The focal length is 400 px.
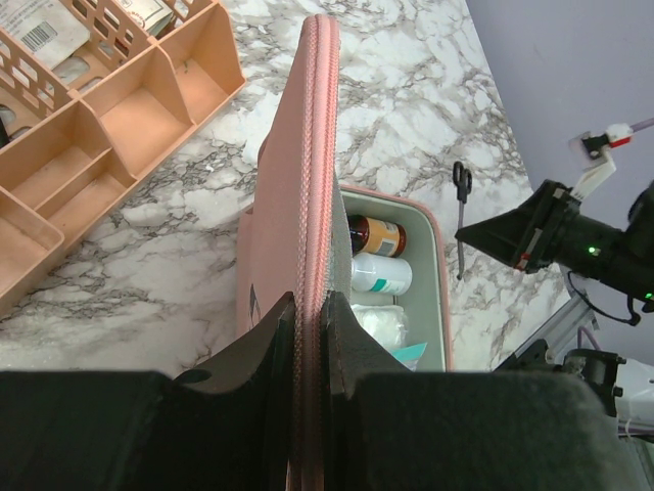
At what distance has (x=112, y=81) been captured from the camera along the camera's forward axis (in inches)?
11.91

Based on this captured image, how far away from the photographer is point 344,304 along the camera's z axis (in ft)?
0.415

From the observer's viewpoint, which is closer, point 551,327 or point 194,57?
point 194,57

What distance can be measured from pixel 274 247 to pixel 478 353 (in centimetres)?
53.1

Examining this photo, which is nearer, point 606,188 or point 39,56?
point 39,56

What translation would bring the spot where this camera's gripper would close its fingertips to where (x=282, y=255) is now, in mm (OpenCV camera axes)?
(-11, -17, 5)

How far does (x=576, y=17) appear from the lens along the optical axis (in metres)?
0.698

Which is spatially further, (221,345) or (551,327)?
(551,327)

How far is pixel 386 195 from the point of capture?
0.459m

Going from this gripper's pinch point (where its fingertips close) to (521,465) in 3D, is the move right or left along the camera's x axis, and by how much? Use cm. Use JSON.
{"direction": "right", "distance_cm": 2.1}

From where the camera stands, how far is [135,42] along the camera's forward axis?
0.326m

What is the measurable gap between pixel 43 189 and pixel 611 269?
1.679ft

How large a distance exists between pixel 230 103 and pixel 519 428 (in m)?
0.470

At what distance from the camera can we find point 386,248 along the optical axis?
18.89 inches

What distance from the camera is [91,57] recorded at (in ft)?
1.197

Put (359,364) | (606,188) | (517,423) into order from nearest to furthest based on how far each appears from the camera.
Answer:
(517,423) < (359,364) < (606,188)

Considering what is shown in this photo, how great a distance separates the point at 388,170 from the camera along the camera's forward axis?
0.574 metres

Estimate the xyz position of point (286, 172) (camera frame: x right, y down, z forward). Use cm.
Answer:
(-1.7, -3.1, 15.7)

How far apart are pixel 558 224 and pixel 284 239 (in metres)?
0.347

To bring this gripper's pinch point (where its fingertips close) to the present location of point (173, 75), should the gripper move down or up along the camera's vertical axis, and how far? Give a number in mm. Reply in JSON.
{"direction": "up", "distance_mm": 166}

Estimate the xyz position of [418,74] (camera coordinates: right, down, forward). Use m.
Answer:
(0.144, -0.291, 0.656)

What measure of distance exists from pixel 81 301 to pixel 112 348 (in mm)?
47

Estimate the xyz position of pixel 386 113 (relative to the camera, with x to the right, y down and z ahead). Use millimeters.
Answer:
(83, -204, 593)

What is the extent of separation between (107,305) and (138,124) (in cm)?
16.4

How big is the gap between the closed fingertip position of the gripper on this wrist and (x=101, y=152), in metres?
0.248

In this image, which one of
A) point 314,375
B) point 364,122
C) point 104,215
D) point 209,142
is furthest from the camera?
point 364,122

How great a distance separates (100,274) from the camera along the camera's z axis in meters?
0.344
